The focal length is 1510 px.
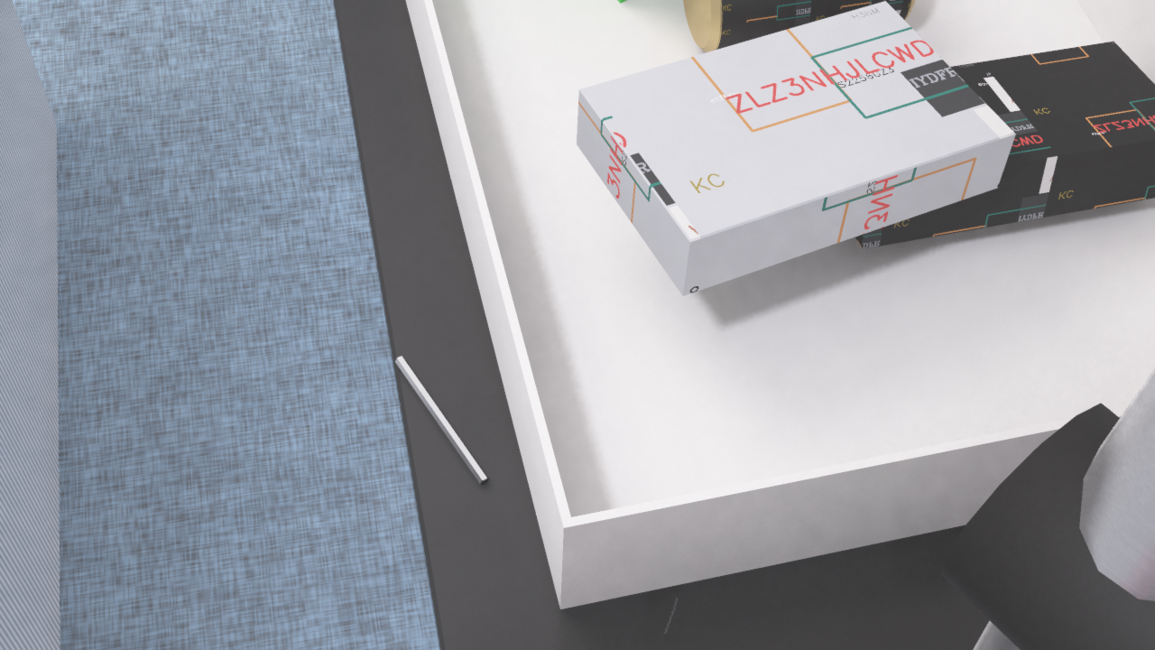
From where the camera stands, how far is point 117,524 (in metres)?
1.588

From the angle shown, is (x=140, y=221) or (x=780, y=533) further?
(x=140, y=221)

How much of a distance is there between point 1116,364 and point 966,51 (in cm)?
22.6

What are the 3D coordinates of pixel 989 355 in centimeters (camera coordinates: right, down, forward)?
(20.6, 1.5, 75.4)

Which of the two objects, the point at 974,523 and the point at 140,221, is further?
the point at 140,221

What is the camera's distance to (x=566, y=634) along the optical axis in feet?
2.172

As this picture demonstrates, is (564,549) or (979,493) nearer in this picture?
(564,549)

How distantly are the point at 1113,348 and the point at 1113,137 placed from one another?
0.355ft

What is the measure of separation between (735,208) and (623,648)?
20.1 centimetres

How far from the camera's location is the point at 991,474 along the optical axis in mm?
663

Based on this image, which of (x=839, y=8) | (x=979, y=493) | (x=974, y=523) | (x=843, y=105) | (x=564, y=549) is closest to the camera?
(x=974, y=523)

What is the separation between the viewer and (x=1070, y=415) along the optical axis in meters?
0.734

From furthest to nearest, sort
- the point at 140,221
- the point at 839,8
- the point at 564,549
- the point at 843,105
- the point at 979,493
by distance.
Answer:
the point at 140,221, the point at 839,8, the point at 843,105, the point at 979,493, the point at 564,549

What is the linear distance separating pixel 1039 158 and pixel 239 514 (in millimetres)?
1066

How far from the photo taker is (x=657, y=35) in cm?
88.4

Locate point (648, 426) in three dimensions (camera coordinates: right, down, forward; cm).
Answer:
(3.4, 4.9, 72.4)

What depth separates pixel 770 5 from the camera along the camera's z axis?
83.3 centimetres

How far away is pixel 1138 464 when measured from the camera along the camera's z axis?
41.7 cm

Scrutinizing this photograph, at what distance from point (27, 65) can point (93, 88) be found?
0.568ft

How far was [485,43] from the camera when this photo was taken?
876 millimetres

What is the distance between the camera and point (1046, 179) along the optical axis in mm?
767

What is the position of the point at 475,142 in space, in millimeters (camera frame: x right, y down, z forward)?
(-56, -101, 830)

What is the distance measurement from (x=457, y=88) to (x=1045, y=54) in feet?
1.070
